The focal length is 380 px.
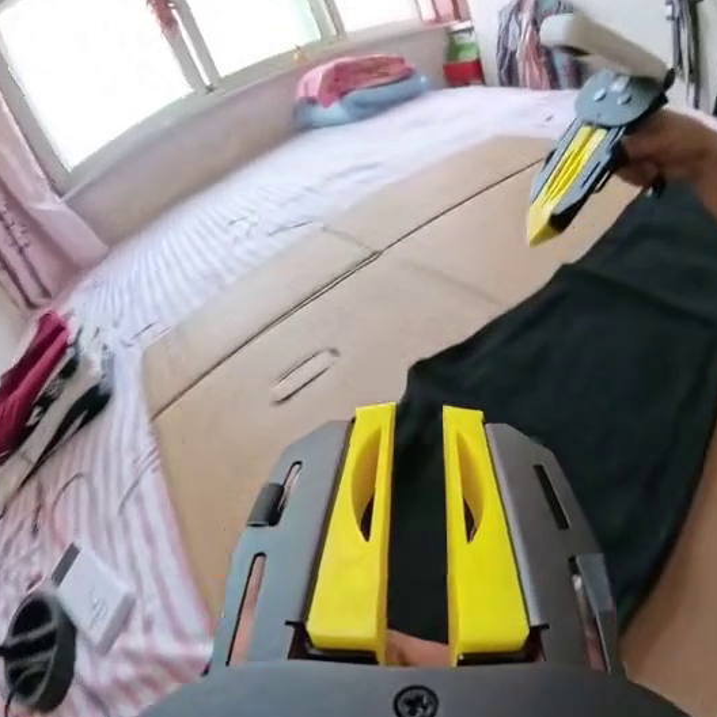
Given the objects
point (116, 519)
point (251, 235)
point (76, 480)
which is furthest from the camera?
point (251, 235)

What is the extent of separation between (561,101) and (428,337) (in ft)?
7.447

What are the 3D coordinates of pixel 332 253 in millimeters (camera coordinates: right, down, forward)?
(-84, -323, 1163)

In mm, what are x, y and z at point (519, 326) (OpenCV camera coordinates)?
(294, -65, 665)

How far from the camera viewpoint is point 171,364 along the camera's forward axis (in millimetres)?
1070

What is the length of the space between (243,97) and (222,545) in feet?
12.139

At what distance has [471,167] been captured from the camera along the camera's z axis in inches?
52.93

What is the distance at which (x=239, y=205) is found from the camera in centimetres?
213.8

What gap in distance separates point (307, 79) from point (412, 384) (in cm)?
332.1

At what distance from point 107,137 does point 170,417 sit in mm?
3365

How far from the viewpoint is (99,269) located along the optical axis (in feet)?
8.290

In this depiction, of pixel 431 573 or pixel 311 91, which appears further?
pixel 311 91

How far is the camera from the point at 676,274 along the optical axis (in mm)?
615

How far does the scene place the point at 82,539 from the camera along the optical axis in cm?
73.3

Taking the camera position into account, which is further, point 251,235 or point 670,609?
point 251,235

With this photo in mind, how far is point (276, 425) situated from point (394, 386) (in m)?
0.246

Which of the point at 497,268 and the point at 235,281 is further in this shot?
the point at 235,281

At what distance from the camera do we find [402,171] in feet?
5.404

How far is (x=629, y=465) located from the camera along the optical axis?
42.5 cm

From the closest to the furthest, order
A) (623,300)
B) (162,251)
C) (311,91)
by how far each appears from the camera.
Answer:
(623,300), (162,251), (311,91)

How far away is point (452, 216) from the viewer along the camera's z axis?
1.087 metres

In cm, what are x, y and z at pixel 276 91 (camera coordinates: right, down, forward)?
(-80.9, -248.2, 309.9)

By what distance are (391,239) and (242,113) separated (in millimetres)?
2956
